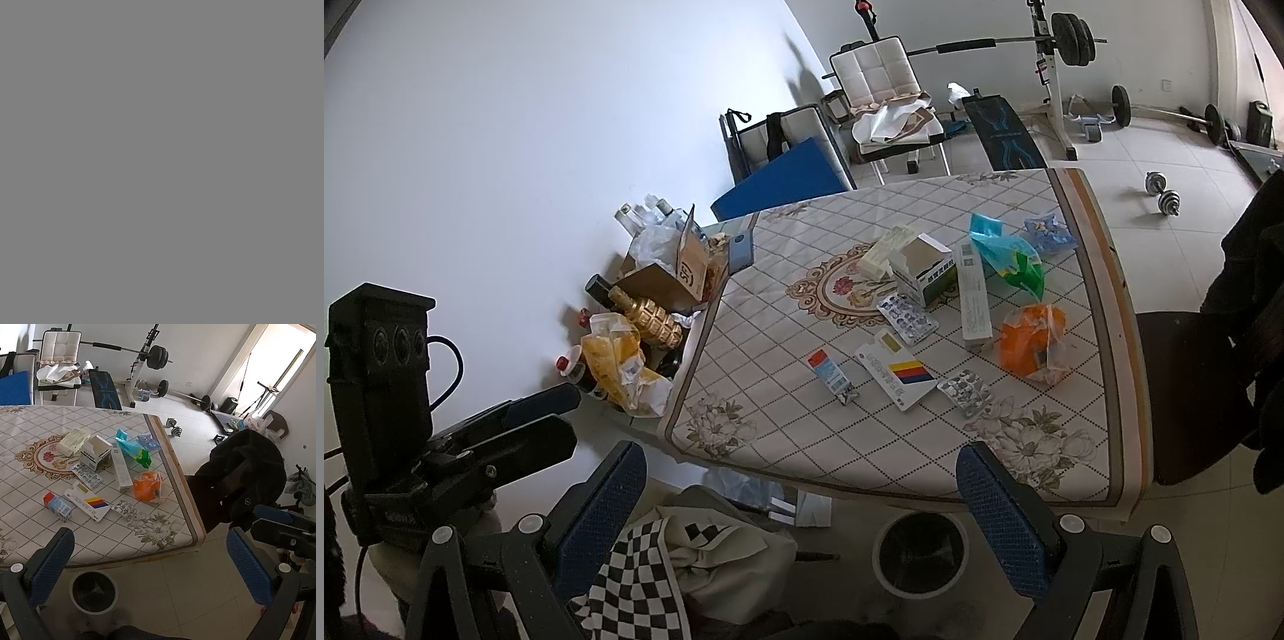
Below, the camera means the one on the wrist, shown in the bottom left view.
Input: gripper aperture needed for the orange bag at (148,483)?
Options: 4.7 cm | 10.1 cm | 21.9 cm
Output: 10.1 cm
Input: Need depth of the round bin at (93,590) from the camera.
Options: 88.0 cm | 345.1 cm | 683.5 cm | 174.2 cm
Output: 88.0 cm
Input: Camera distance of the black garment at (242,474)?
Options: 194.0 cm | 109.0 cm
Output: 109.0 cm
